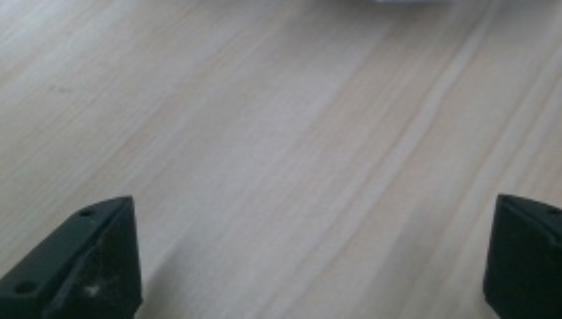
[INFO] deeper object, the spot at (x=236, y=307) vs the spot at (x=526, y=31): spot at (x=526, y=31)
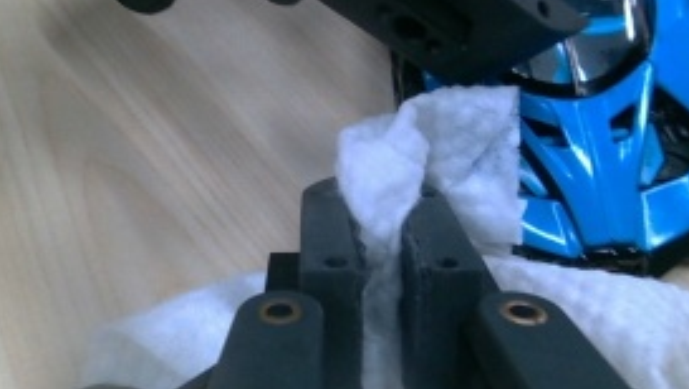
[INFO] deeper object, the spot at (x=425, y=261) vs the spot at (x=405, y=11): spot at (x=405, y=11)
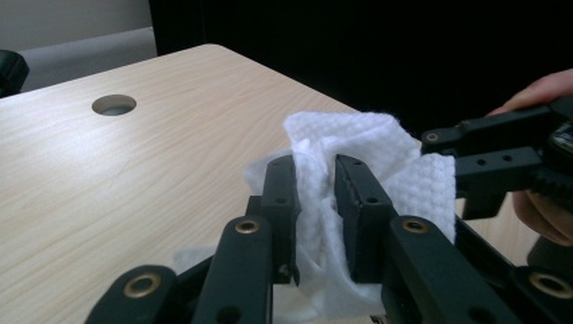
[INFO] deeper object, the spot at (x=41, y=81) vs the spot at (x=566, y=132): spot at (x=41, y=81)
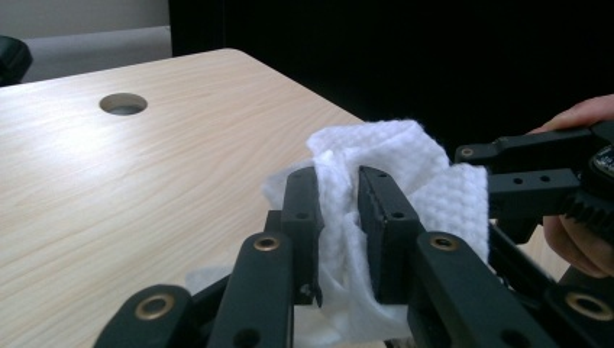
[INFO] deeper object, the spot at (x=561, y=121) vs the spot at (x=268, y=163): spot at (x=268, y=163)
